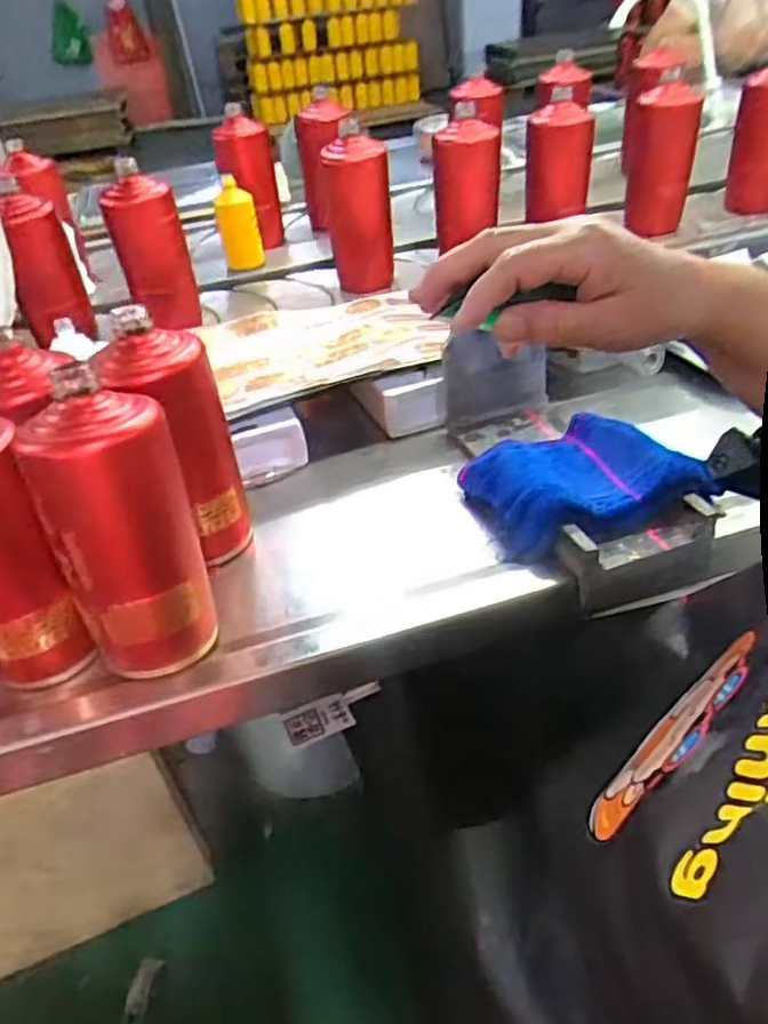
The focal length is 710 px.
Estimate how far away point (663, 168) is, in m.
0.958
